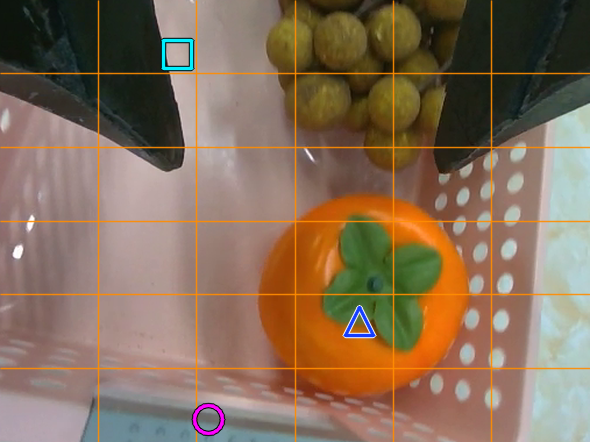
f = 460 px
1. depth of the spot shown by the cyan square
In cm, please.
It's 21.7cm away.
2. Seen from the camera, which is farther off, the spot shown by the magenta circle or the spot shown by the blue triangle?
Looks like the spot shown by the blue triangle.
